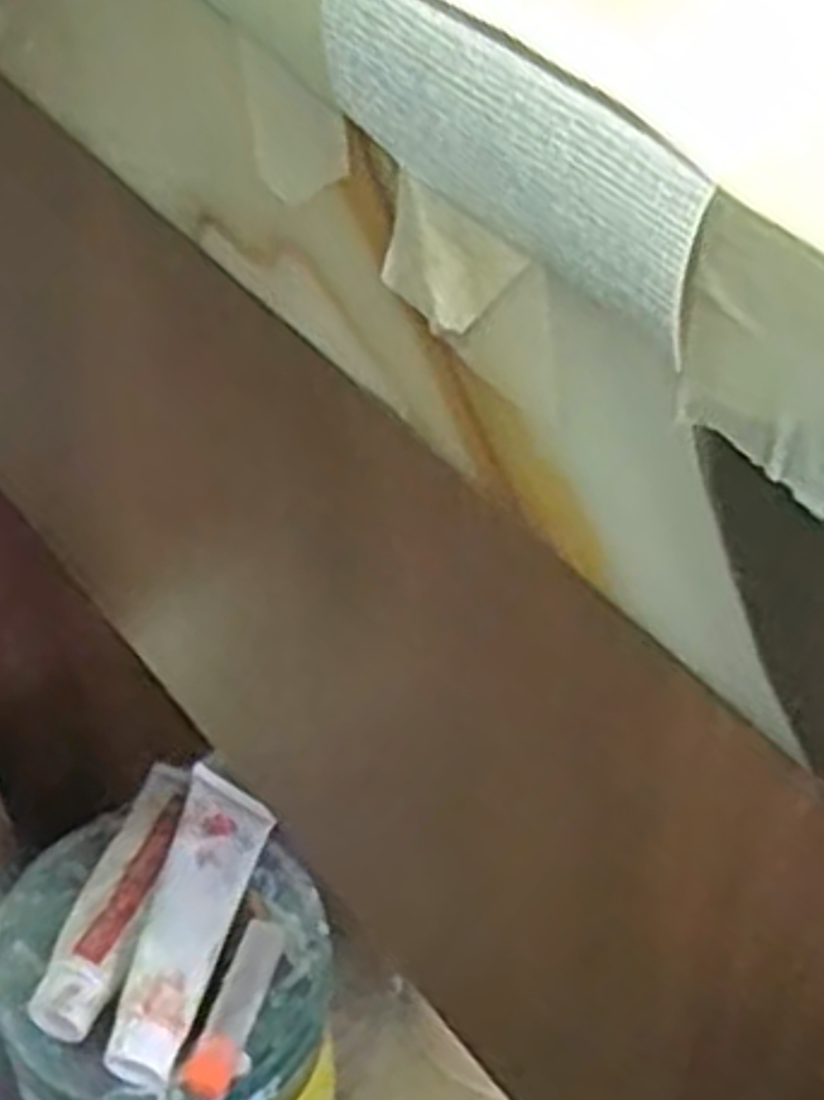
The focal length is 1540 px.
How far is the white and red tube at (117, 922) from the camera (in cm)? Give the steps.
Endpoints: (175, 767), (53, 1039)
Real span: about 15.1 cm
Apparent span = sqrt((175 - 53)^2 + (1039 - 767)^2) = 298 px
Distance from the camera = focal length * real span / apparent span = 1540 * 15.1 / 298 = 78.0 cm
